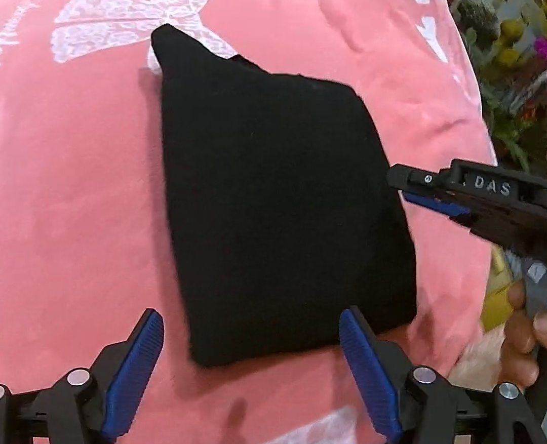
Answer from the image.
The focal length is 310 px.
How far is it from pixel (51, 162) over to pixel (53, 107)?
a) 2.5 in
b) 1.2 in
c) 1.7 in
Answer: a
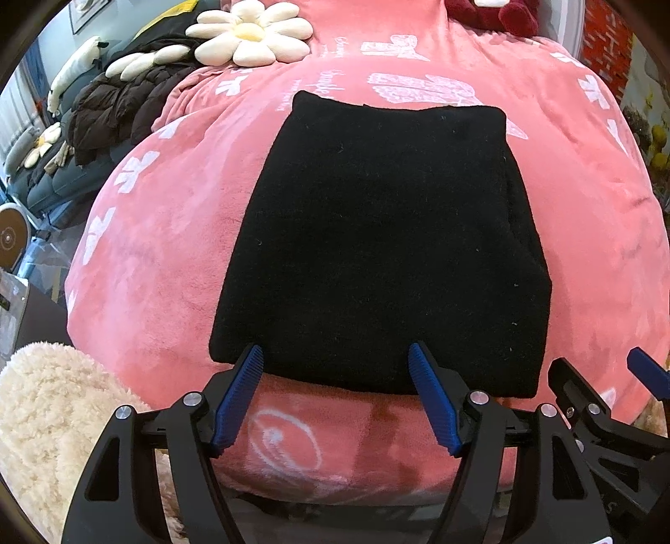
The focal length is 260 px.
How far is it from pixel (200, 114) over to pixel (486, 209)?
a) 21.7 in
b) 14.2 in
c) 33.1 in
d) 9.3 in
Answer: a
